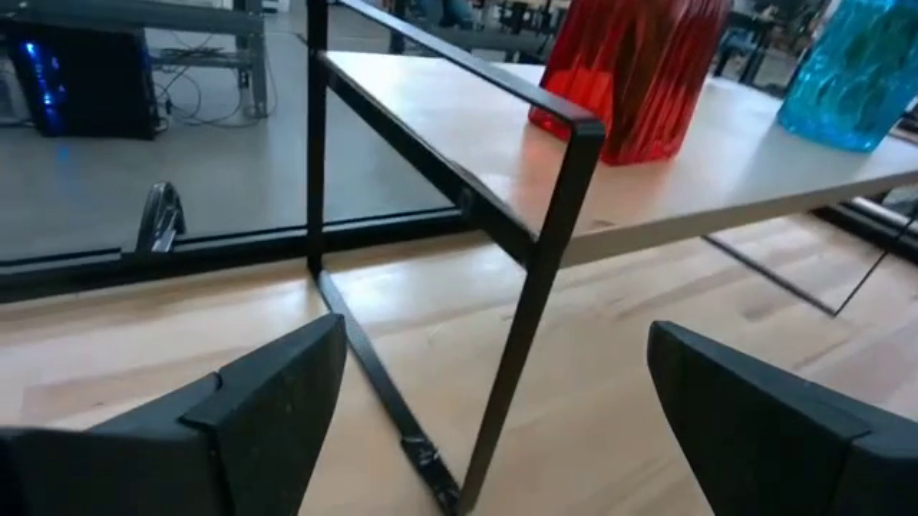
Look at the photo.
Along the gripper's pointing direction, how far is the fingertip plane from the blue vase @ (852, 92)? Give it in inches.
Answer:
roughly 8 in
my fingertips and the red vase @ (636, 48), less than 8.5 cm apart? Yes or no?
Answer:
no
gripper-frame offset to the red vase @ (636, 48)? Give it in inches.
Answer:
right: 2 in, up: 3 in, forward: 4 in
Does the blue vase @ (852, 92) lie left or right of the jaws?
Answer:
right
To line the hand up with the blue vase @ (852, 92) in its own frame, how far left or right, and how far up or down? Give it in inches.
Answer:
right: 9 in, up: 2 in
